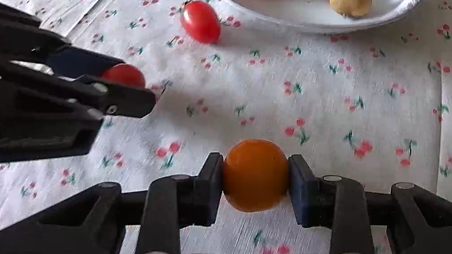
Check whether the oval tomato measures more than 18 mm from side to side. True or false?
true

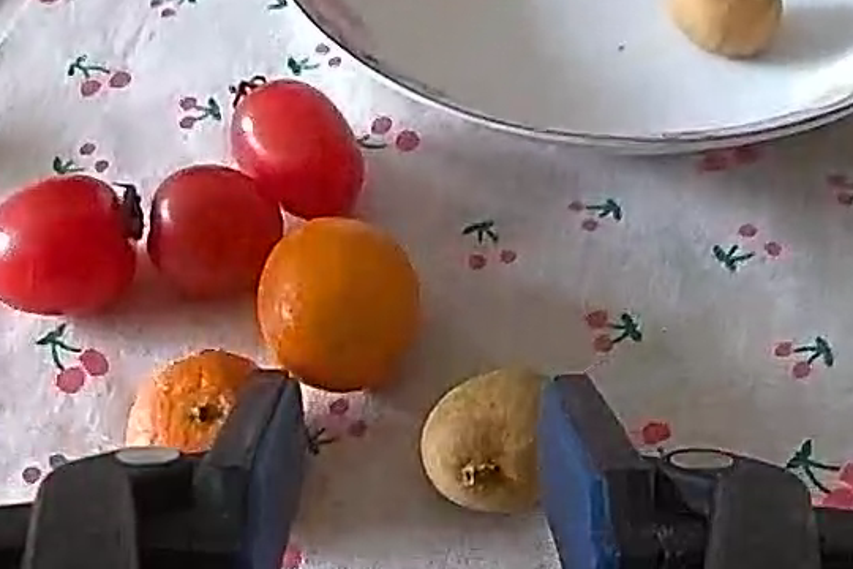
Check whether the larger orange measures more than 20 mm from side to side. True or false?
true

